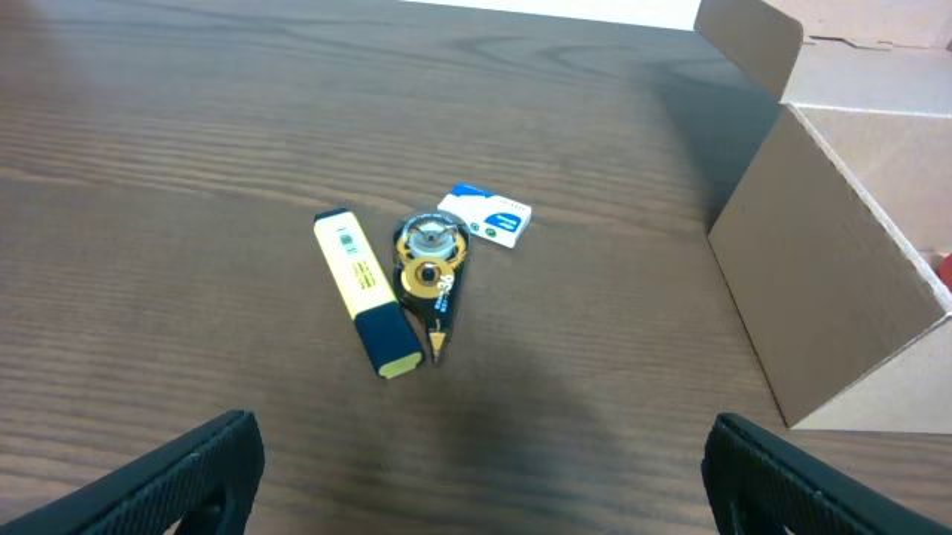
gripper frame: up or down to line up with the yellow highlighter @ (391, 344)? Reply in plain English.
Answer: Move down.
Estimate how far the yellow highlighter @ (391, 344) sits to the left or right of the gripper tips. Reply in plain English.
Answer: Close to 0.042 meters to the left.
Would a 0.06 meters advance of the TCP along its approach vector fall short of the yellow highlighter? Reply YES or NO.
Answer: YES.
